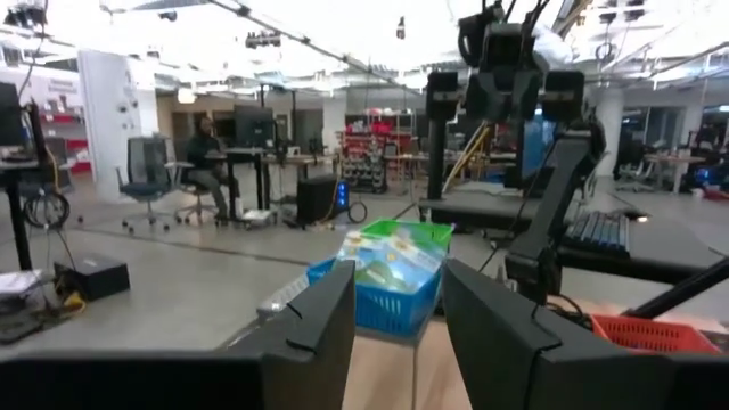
- farther from viewpoint pixel 18,333 vs pixel 130,298: pixel 130,298
- pixel 68,104 distance to camera: 5.3 m
- pixel 120,24 depth: 5.0 m
- pixel 657,97 z distance from camera: 4.7 m
- z offset pixel 624,142 from pixel 121,263: 2.1 m
